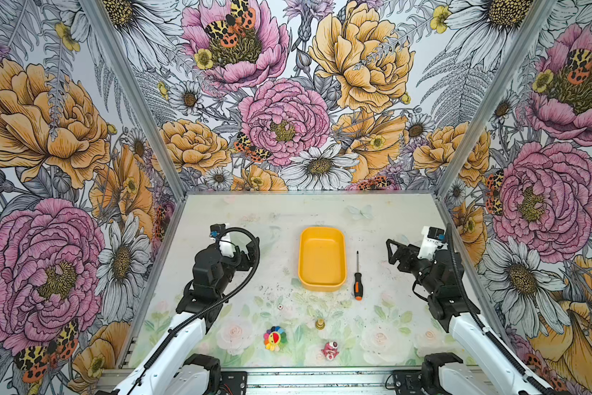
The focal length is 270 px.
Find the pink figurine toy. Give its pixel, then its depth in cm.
(330, 352), 77.4 cm
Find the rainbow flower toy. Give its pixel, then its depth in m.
(275, 338), 0.823 m
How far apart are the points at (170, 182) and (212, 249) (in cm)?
70.2
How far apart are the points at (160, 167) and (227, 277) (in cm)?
67.3
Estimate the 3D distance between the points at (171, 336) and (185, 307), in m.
0.081
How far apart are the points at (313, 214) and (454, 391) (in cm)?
74.3
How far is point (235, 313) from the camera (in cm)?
88.4
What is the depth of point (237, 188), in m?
1.275
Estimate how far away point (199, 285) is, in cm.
61.8
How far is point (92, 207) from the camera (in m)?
0.743
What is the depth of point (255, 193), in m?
1.277
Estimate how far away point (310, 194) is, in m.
1.265
